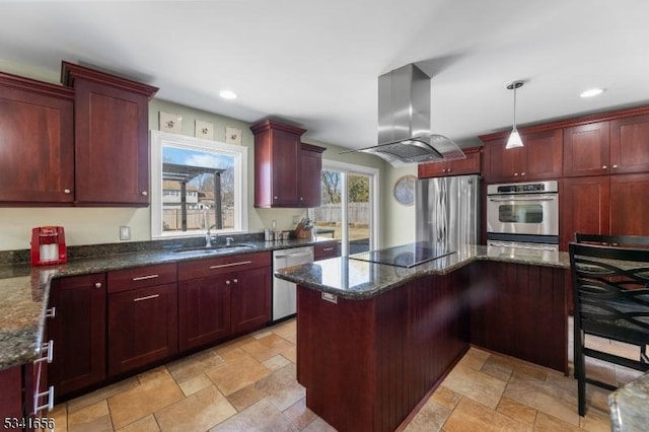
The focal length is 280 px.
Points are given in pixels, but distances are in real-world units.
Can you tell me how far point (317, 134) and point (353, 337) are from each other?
318 centimetres

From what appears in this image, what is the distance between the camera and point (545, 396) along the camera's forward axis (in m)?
1.93

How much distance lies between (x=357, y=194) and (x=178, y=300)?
3.59 metres

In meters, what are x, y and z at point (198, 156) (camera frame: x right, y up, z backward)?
(-1.41, 0.66, -3.15)

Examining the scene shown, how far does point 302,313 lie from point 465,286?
1.57 metres

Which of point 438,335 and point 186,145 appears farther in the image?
point 186,145

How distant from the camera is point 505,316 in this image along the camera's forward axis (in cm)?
243

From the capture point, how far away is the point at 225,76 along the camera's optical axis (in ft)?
7.56

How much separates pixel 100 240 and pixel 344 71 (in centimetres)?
252

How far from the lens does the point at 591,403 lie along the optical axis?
1853 mm

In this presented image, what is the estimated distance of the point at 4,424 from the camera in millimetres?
783

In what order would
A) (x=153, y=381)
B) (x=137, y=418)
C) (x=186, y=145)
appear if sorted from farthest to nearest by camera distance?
(x=186, y=145), (x=153, y=381), (x=137, y=418)

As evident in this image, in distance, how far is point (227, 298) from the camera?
2676 millimetres

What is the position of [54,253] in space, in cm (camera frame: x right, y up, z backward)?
(-200, -27, -208)

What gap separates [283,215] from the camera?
3.88 m

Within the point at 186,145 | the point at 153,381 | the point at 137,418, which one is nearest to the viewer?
the point at 137,418

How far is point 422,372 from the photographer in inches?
74.4

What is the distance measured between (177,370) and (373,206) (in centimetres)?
409

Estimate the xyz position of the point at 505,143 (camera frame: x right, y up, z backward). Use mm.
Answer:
(2364, 947, -3676)

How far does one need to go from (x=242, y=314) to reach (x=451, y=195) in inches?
124

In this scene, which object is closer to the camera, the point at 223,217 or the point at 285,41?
the point at 285,41

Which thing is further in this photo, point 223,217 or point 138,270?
point 223,217

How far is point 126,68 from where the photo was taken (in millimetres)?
2158
